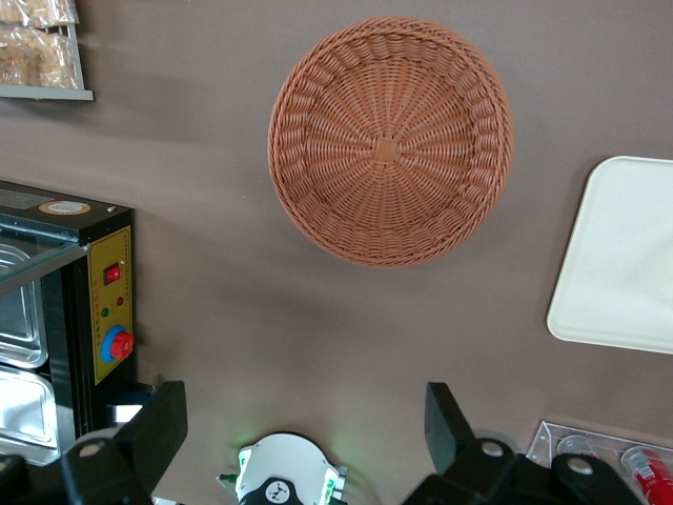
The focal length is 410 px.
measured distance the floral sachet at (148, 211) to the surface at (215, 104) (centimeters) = not in the image
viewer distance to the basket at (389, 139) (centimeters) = 52.9
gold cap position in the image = not in the image
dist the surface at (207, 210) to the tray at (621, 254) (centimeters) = 58.7
